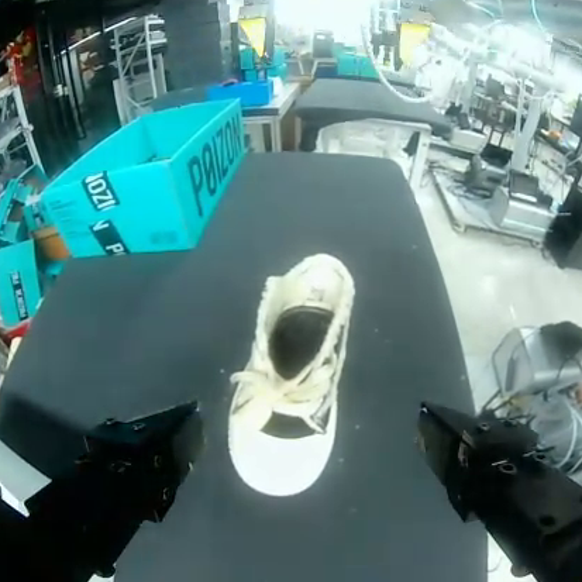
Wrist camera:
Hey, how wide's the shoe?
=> Edge to edge, the shoe spans 7.7 centimetres.
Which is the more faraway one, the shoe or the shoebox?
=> Of the shoe and the shoebox, the one with the larger depth is the shoebox.
